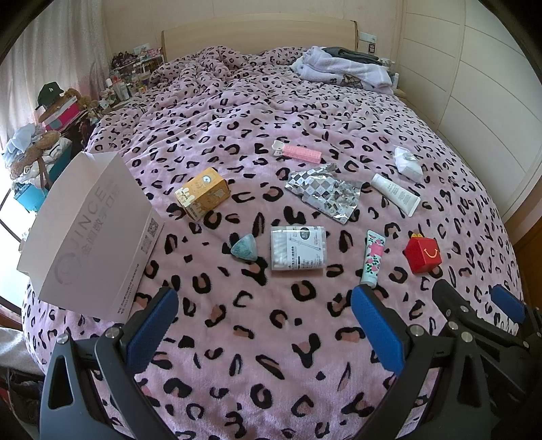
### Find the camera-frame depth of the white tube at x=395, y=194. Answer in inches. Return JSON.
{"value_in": 13.3}

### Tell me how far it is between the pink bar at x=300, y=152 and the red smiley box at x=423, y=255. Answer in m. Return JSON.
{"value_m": 0.306}

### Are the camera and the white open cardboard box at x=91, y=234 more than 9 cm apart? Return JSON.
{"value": true}

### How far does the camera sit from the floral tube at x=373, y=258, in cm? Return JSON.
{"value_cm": 29.0}

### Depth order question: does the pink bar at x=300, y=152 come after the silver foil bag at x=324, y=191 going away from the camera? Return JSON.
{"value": true}

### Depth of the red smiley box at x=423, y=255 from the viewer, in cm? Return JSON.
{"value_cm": 25.8}

